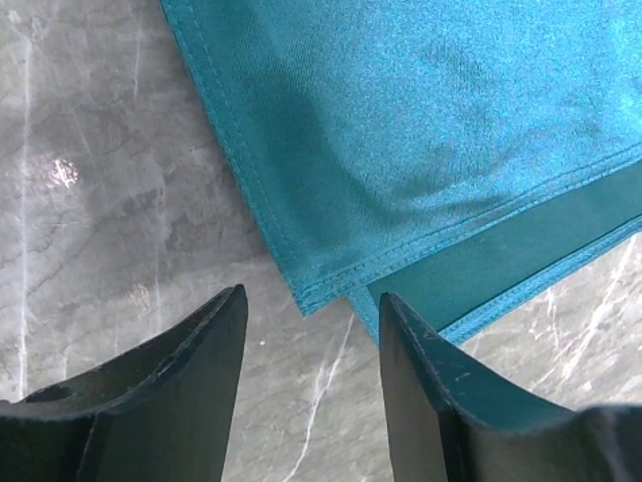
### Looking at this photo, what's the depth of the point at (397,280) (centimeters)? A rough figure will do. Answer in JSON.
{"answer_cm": 19}

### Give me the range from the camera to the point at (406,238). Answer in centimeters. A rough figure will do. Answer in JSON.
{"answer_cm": 18}

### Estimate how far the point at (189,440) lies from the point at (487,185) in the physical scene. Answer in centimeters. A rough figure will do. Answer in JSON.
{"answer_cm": 13}

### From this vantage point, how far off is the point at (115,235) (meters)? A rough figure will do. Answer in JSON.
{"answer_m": 0.15}

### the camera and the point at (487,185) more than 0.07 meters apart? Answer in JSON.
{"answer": true}

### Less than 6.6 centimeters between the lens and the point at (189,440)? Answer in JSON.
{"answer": false}

